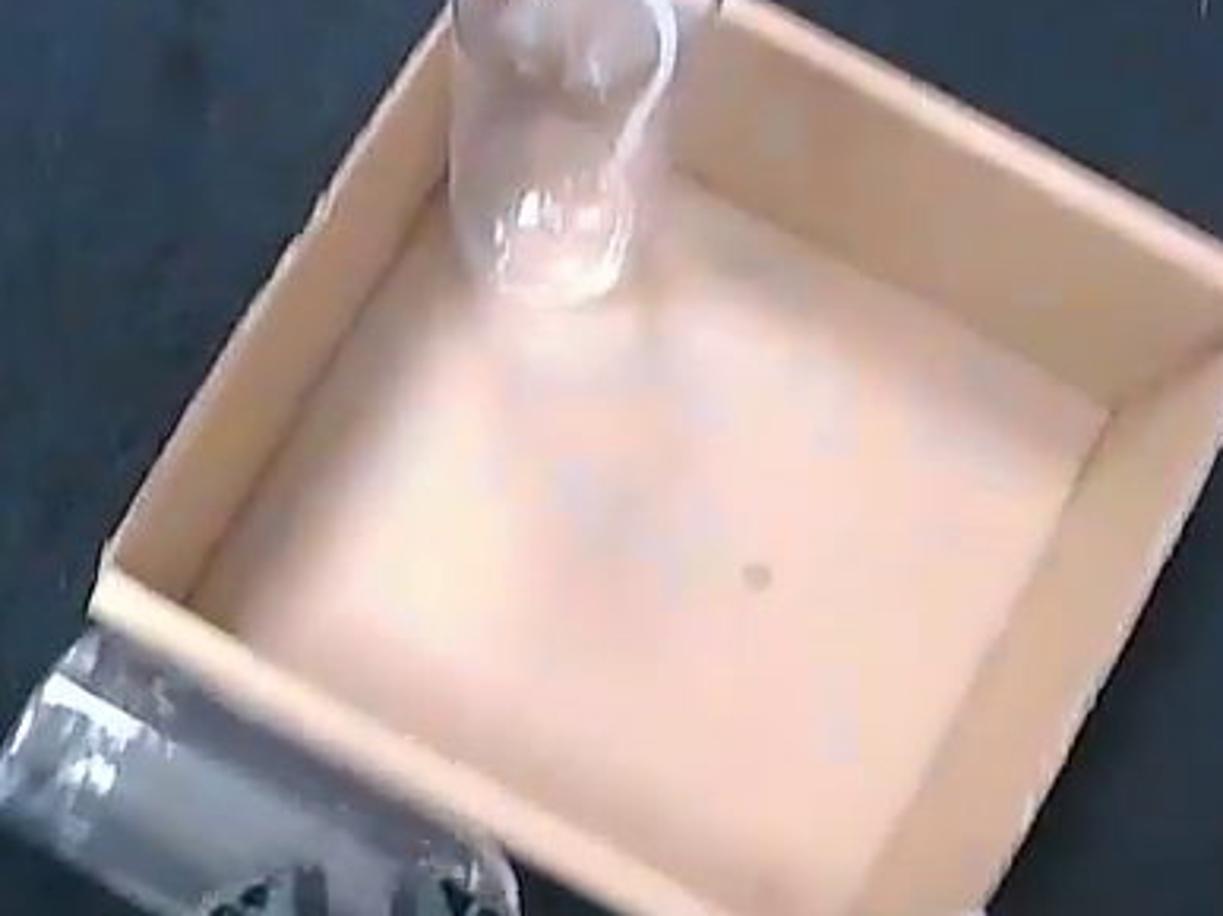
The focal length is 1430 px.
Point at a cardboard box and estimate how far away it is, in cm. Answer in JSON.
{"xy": [725, 585], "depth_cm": 29.4}
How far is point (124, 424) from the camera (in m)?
0.297
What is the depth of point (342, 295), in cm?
28.8
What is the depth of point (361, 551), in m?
0.294
